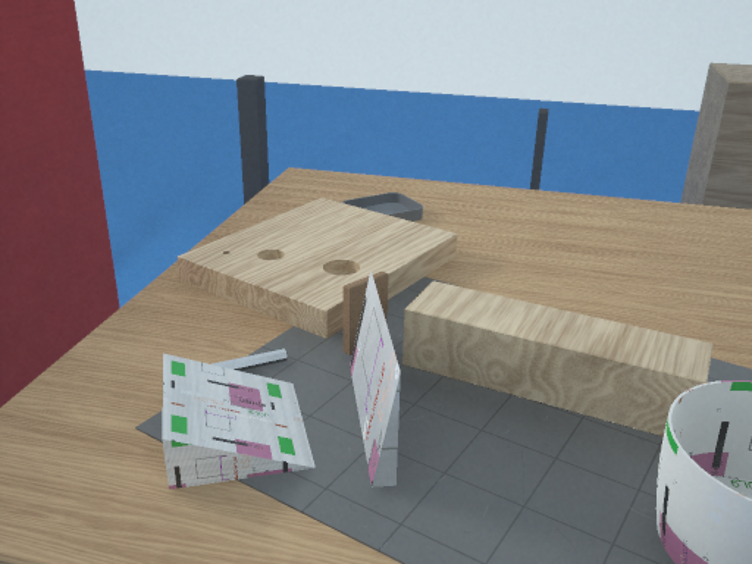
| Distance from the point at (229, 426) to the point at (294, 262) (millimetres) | 220 |
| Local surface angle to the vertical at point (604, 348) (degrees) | 89 |
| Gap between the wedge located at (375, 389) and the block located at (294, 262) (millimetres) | 41 |
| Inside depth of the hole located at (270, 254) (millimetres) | 8 |
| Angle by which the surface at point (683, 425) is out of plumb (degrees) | 2 |
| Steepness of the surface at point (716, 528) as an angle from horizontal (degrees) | 87 |
